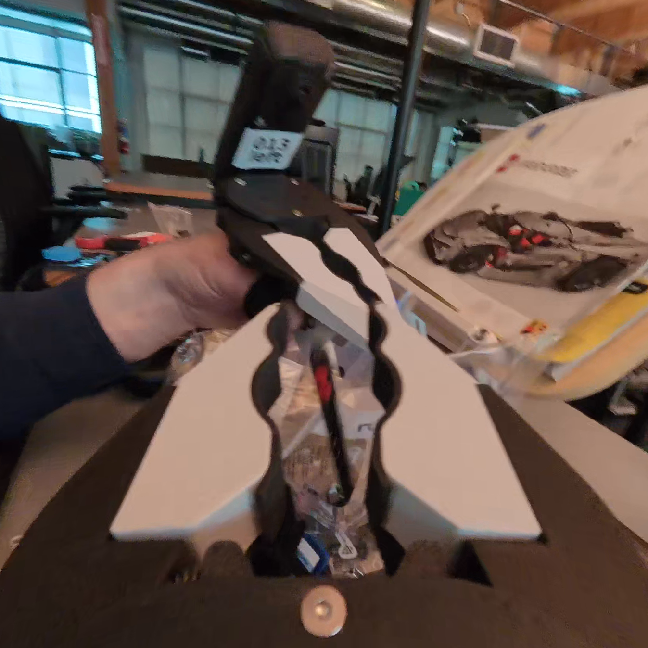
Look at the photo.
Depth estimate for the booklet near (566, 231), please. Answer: ~33.0 centimeters.
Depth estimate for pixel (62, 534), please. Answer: ~6.0 centimeters.
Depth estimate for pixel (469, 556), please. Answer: ~6.0 centimeters.
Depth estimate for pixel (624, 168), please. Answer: ~33.8 centimeters.
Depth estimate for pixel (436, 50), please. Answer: ~496.0 centimeters.
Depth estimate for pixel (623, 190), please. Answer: ~32.2 centimeters.
